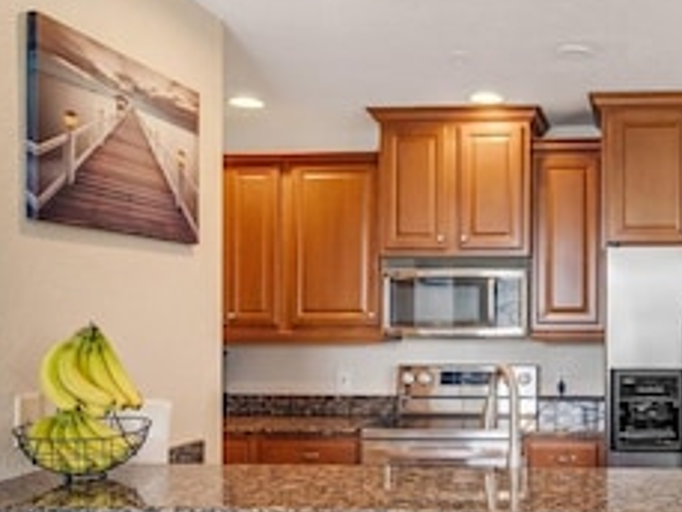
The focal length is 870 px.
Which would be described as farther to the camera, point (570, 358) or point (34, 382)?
point (570, 358)

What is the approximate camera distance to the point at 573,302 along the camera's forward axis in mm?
4061

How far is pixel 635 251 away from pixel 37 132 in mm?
2219

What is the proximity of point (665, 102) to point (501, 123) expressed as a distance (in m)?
0.82

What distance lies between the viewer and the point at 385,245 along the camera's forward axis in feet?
14.2

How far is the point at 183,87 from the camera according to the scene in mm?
2811

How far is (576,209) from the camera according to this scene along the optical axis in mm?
4081

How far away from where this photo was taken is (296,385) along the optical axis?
16.9 ft

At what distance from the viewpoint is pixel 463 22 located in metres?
2.94

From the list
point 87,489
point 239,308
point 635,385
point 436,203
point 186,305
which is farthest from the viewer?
point 239,308

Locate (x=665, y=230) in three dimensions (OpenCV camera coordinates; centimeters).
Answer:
(143, -12, 362)

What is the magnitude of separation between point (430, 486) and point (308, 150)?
3.38 m

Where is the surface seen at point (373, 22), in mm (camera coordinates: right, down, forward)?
(135, -779, 3022)

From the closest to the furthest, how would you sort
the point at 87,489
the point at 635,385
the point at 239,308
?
the point at 87,489
the point at 635,385
the point at 239,308

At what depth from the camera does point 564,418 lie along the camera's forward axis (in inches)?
171

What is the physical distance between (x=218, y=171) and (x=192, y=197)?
25 cm

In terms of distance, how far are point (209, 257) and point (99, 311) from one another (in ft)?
1.94

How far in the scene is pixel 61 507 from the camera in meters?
1.79

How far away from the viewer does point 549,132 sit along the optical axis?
438cm

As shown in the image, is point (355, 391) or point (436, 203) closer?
point (436, 203)

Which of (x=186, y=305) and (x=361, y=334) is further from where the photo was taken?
(x=361, y=334)

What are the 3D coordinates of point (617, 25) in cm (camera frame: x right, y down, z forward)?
(93, -78, 283)

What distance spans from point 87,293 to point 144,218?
0.92 feet
